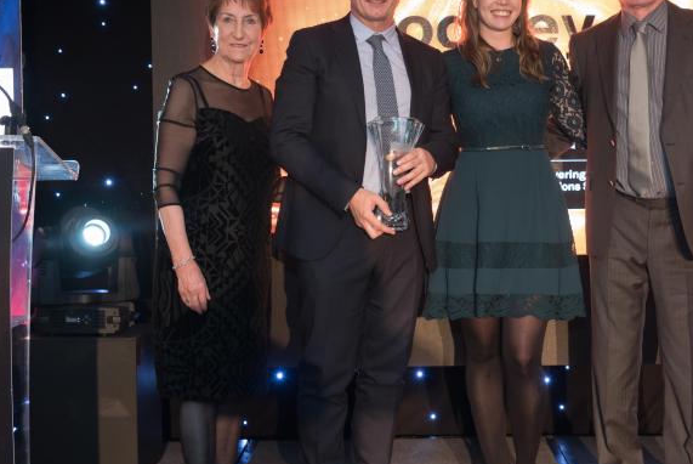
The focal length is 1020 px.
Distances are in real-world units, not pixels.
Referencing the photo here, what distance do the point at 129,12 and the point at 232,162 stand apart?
6.02 ft

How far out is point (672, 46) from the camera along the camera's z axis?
3.19 m

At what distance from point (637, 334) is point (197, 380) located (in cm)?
143

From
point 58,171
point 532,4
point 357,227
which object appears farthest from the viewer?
point 532,4

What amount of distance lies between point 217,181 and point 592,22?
6.36 ft

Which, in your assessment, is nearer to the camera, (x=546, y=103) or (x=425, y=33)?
(x=546, y=103)

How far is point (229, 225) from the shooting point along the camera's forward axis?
303cm

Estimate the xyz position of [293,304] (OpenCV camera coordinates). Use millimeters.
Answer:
(-191, 260, 3722)

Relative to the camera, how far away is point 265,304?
3.17 metres

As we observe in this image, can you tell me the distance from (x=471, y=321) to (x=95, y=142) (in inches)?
84.0

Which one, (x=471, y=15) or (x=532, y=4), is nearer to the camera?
(x=471, y=15)

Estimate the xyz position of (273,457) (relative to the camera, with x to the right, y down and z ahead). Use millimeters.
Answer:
(-295, 920, 4235)

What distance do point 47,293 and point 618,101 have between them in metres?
2.30

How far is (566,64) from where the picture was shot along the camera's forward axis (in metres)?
3.20

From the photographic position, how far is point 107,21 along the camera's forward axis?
456cm

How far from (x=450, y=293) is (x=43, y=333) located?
1.74 metres

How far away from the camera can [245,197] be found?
3.05 metres

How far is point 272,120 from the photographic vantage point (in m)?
3.03

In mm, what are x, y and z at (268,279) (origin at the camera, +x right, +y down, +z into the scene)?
(-239, 148, 3201)

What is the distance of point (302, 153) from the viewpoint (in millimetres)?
2924

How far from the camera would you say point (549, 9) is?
4.17 metres

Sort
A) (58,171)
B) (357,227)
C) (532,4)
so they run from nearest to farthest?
(58,171)
(357,227)
(532,4)

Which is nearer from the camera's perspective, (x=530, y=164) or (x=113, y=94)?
(x=530, y=164)
